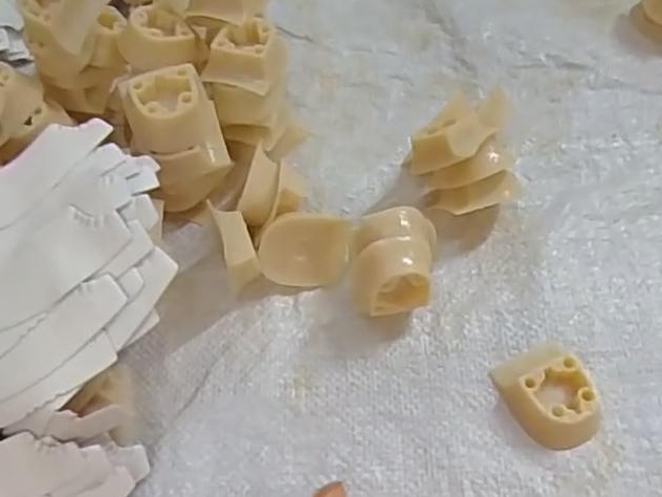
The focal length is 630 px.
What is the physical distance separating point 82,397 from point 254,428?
0.271 ft

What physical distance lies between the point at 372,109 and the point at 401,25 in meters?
0.079

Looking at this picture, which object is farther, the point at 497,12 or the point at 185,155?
the point at 497,12

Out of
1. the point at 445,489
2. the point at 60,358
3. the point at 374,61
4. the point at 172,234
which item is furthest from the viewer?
the point at 374,61

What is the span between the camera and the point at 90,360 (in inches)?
9.86

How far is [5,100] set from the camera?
1.043 feet

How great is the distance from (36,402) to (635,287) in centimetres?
29.0

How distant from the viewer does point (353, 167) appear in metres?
0.382

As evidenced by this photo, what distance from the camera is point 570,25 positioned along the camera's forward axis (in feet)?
1.409

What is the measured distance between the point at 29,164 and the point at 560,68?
0.316 meters

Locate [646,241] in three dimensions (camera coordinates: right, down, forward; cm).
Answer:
(17.0, -0.4, 34.8)

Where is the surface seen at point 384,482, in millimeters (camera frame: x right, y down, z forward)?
(24, 105, 286)

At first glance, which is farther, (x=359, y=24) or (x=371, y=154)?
(x=359, y=24)

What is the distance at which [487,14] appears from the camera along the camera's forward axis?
43.0cm

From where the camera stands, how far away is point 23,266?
9.96 inches

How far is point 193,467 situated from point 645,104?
332mm

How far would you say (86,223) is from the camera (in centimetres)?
25.5

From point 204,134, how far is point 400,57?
7.11 inches

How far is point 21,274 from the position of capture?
0.252 metres

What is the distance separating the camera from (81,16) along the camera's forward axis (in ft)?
1.058

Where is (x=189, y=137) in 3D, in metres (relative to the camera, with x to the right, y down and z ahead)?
(-0.067, -0.052, 0.297)

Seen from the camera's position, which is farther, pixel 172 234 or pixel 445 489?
pixel 172 234

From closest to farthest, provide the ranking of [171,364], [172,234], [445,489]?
[445,489]
[171,364]
[172,234]
